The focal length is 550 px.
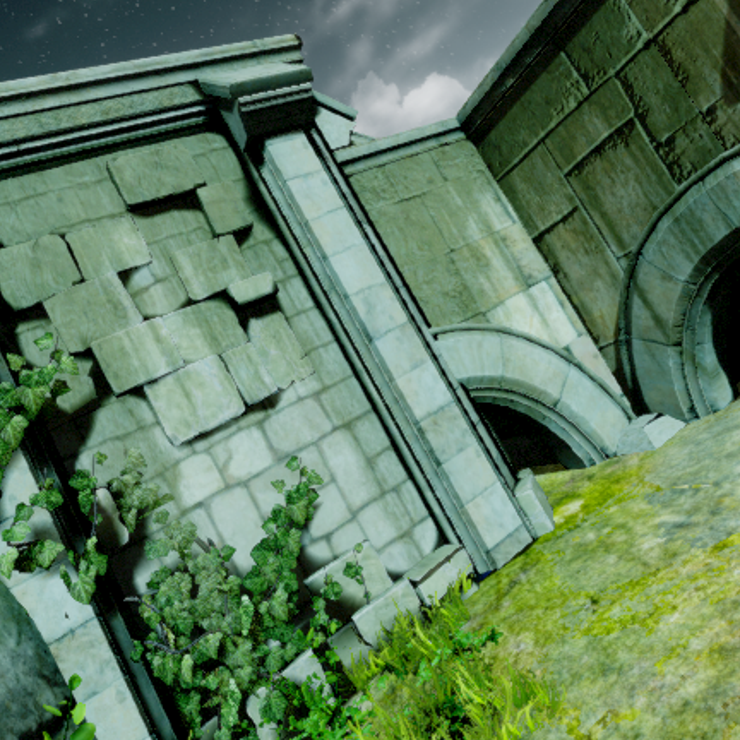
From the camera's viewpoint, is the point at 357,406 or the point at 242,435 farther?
the point at 357,406

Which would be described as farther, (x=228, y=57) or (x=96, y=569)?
(x=228, y=57)

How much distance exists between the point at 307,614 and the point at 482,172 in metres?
5.80

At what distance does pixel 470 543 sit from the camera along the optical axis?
5.41 meters

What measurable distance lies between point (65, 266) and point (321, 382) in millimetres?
2572

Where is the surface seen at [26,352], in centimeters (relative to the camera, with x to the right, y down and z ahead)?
(-293, -17, 463)

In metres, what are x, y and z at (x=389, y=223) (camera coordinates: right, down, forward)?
(0.24, -1.82, 6.61)

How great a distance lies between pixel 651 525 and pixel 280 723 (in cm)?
328

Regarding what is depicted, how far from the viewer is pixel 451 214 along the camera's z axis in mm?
6988

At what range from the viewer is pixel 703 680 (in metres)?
2.92

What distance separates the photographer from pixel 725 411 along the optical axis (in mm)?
6228

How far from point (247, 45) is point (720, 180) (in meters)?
5.03

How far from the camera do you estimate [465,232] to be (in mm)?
7001

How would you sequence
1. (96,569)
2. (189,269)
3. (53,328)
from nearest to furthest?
(96,569) → (53,328) → (189,269)

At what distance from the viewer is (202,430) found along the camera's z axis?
4.92 meters

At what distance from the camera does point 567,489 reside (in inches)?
259

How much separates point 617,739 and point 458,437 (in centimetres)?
283

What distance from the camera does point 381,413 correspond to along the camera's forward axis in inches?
215

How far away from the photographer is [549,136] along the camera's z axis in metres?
6.42

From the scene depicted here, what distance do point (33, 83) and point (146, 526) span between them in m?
4.16

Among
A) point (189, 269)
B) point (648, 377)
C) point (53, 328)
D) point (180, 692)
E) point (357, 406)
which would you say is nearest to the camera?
point (180, 692)

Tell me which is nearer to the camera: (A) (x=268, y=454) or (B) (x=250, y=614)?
(B) (x=250, y=614)

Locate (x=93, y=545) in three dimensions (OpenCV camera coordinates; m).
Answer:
(-2.06, 1.28, 4.15)
